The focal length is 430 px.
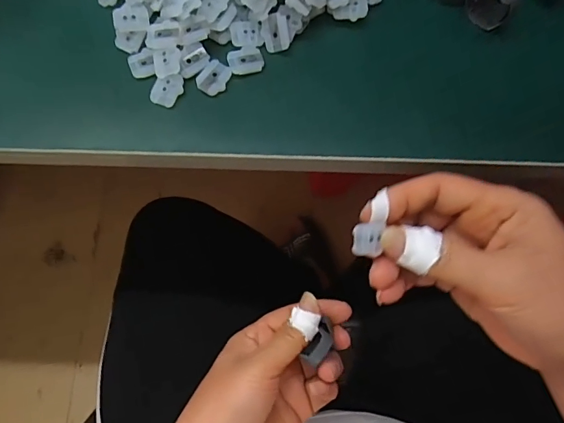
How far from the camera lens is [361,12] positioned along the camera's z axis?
0.905 ft

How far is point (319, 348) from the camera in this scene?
0.914ft

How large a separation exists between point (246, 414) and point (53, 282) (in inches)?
34.15

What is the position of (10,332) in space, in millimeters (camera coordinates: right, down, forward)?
(-607, 270, 913)

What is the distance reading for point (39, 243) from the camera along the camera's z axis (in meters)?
0.97

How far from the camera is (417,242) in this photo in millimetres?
223

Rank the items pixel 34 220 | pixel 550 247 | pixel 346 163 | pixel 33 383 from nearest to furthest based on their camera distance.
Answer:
pixel 550 247
pixel 346 163
pixel 33 383
pixel 34 220

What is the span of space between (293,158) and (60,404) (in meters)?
0.89

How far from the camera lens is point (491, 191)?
0.734ft

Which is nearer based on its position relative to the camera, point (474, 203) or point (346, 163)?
point (474, 203)

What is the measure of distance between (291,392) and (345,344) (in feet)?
0.17

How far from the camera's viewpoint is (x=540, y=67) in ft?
1.13

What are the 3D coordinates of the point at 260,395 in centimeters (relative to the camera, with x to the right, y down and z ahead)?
(-1.3, 11.1, 25.9)

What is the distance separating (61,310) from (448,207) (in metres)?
0.95

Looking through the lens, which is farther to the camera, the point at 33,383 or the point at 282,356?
the point at 33,383

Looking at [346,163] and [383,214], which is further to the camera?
[346,163]

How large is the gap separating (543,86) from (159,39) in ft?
0.99

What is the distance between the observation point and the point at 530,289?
0.20m

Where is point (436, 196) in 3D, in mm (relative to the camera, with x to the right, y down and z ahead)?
(81, -8, 233)

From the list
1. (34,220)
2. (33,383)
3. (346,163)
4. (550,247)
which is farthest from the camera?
(34,220)

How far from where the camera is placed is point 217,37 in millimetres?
272

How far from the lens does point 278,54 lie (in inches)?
10.78

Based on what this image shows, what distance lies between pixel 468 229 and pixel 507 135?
198 mm
